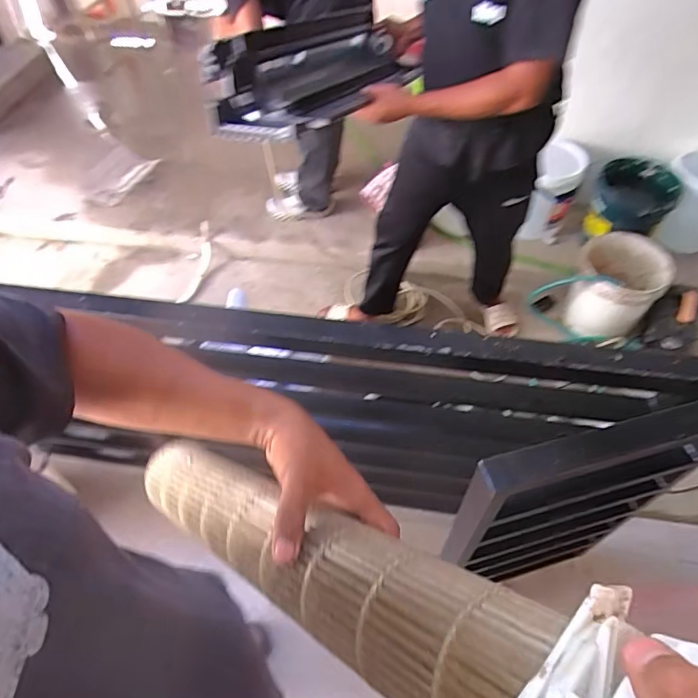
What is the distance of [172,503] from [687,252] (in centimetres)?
229.2

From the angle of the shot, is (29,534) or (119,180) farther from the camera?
(119,180)

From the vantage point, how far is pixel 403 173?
1477 millimetres

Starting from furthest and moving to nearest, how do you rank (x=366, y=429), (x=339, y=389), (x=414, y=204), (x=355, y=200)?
(x=355, y=200), (x=414, y=204), (x=366, y=429), (x=339, y=389)

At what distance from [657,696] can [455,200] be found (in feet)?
4.636

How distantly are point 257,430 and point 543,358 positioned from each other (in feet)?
1.692

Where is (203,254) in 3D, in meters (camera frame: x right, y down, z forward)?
(-0.652, -0.422, 2.249)

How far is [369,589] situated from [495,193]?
127.3cm

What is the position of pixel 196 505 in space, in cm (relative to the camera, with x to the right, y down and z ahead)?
(-16.2, 16.6, 53.7)

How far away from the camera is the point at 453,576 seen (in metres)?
0.317

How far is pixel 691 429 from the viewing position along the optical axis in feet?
2.343

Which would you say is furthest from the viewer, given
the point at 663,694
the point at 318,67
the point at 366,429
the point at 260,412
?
the point at 318,67

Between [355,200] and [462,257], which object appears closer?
[462,257]

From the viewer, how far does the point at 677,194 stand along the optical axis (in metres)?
1.848

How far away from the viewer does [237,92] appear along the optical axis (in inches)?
39.13

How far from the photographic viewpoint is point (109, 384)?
1.458 feet

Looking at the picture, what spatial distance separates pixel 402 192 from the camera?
1549 millimetres

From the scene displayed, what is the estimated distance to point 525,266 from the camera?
204.8 cm

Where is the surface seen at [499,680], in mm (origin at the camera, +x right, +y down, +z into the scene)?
(74, 163, 251)

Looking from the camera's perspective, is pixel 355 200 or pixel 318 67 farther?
pixel 355 200

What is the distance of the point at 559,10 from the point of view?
906mm

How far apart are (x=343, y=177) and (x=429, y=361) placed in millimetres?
2056

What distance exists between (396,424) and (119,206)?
184.7cm
